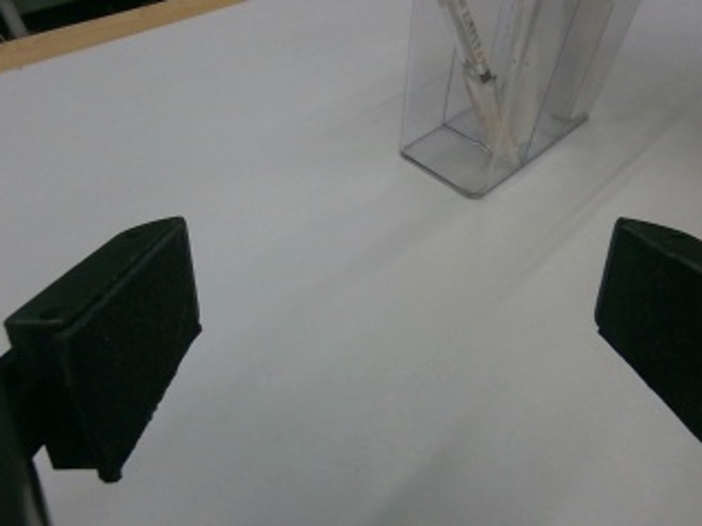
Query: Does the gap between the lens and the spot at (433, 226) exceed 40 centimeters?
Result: No.
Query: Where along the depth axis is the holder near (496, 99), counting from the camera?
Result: Around 21.4 centimeters.
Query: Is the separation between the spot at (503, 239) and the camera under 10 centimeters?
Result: No.
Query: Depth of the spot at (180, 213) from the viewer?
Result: Around 24.7 centimeters.
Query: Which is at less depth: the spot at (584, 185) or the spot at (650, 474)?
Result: The spot at (650, 474).
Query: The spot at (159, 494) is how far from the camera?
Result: Around 15.8 centimeters.
